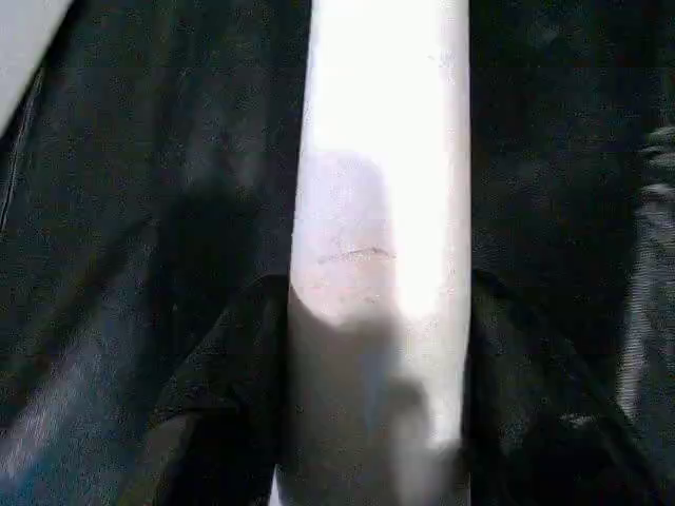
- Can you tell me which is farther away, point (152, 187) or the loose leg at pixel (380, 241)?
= point (152, 187)
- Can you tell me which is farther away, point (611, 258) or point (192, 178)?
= point (192, 178)
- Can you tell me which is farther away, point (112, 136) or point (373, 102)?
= point (112, 136)
